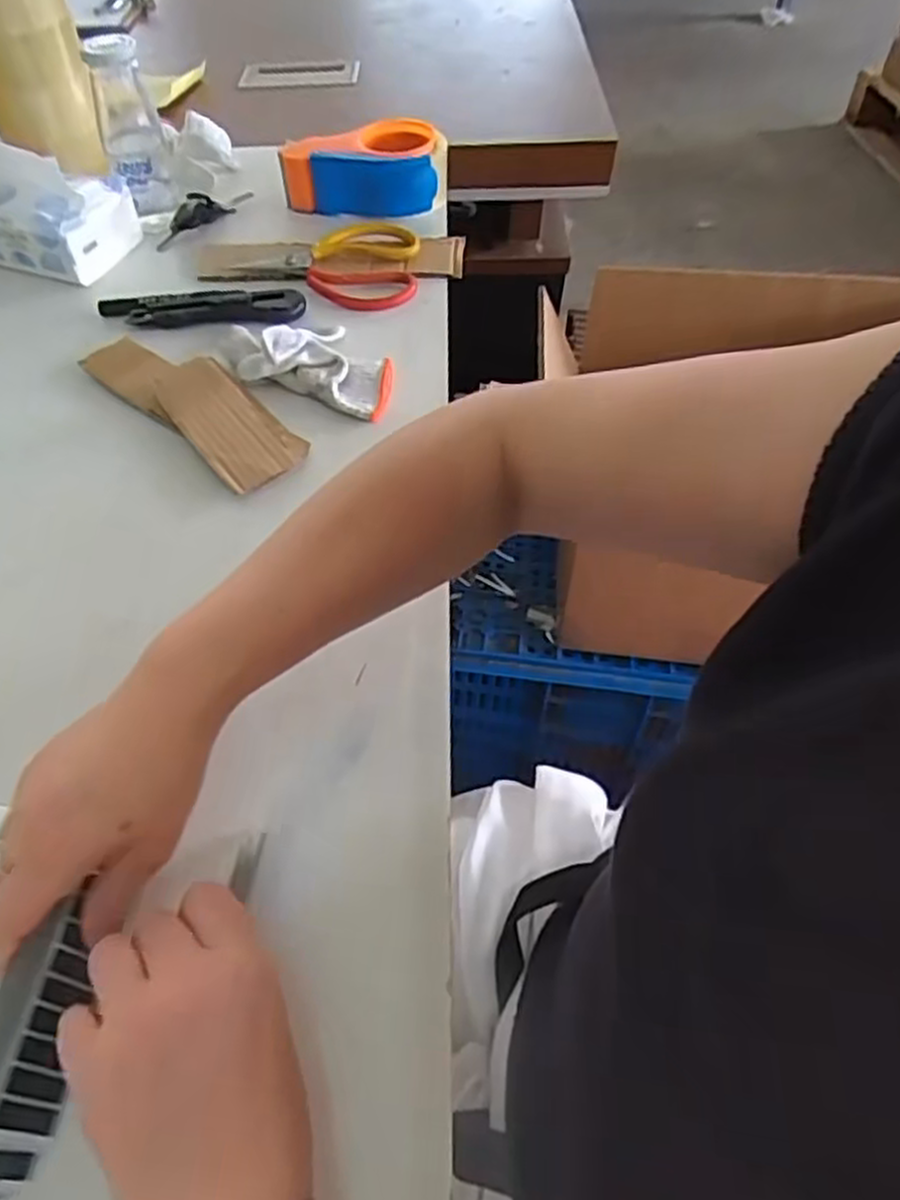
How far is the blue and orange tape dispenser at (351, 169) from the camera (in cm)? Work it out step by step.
Opposite edges: (283, 180), (443, 169)
Actual size ≈ 16.1 cm
Size in the image = √((443 - 283)² + (180 - 169)²) = 160 px
Focal length ≈ 780 px
Depth = focal length × actual size / size in the image = 780 × 16.1 / 160 = 78.5 cm
